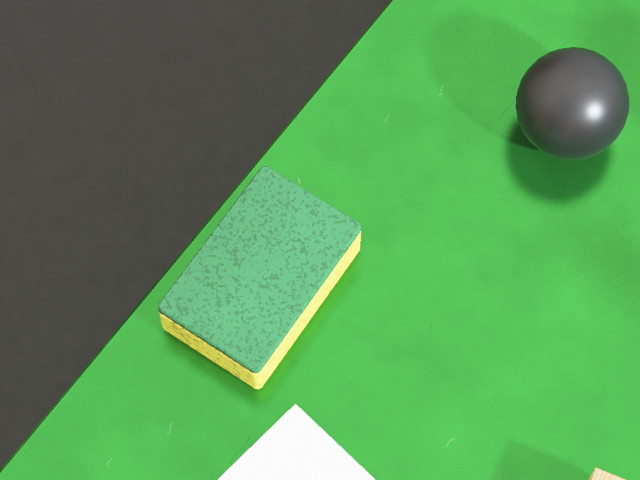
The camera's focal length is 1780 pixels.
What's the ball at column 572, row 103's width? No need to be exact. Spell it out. Seven centimetres.
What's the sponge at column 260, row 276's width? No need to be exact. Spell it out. Seven centimetres.
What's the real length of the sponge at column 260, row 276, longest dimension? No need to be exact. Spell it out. Eleven centimetres.
